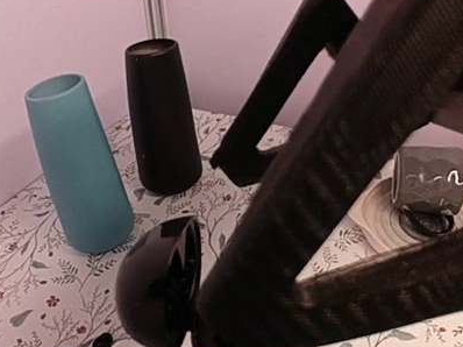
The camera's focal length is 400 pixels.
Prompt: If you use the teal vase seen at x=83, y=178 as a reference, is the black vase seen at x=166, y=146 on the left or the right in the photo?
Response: Right.

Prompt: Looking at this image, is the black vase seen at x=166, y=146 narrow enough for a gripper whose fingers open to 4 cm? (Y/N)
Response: N.

